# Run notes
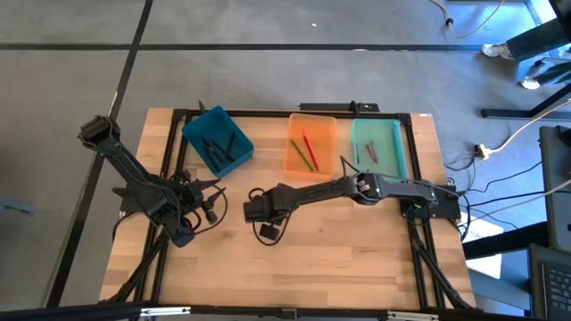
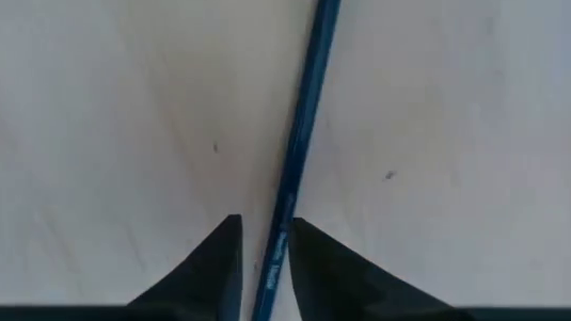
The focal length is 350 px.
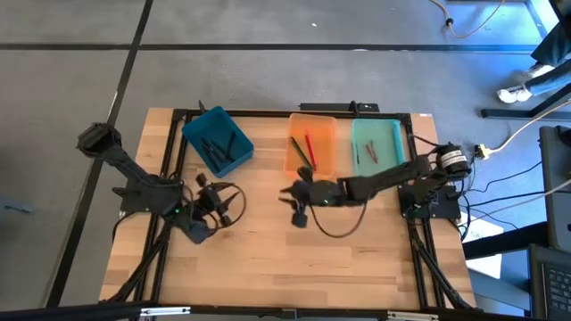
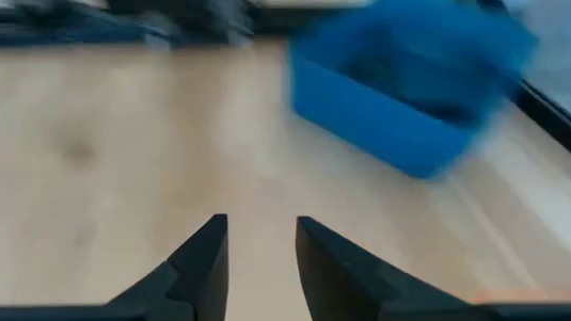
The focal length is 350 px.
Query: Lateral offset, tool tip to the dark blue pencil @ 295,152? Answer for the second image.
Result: Right 10 millimeters
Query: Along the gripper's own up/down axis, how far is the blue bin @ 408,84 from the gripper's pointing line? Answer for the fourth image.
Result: Up 12 millimeters
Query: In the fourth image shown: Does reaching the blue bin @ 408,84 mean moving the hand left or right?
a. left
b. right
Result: b
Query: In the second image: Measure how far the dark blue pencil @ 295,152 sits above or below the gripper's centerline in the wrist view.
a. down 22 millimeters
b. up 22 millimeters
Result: b
